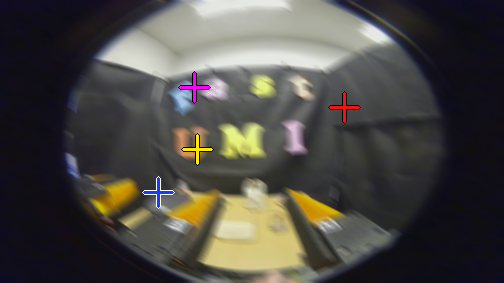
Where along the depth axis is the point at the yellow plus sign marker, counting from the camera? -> 1082 millimeters.
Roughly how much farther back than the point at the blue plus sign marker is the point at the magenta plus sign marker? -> 206 millimeters.
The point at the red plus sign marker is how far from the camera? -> 940 millimeters.
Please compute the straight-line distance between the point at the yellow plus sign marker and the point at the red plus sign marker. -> 1468 millimeters.
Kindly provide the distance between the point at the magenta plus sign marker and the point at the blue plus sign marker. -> 1276 millimeters.
